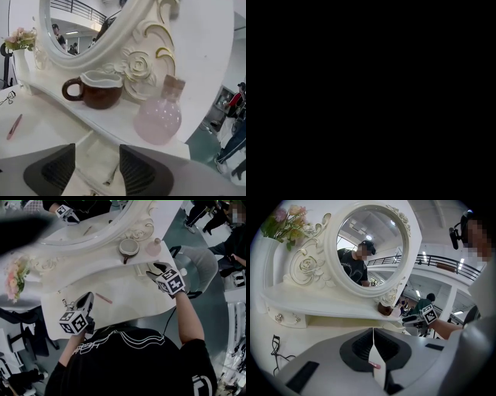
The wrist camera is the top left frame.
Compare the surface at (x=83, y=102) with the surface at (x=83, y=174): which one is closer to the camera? The surface at (x=83, y=174).
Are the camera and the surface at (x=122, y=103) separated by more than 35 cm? No.
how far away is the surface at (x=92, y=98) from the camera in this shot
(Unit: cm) Approximately 17 cm.
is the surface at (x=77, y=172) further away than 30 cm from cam No.
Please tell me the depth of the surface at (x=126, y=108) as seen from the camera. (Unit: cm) Approximately 22 cm.
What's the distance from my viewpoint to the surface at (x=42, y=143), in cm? Approximately 15 cm.
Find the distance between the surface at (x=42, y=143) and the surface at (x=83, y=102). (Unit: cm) Approximately 16 cm.
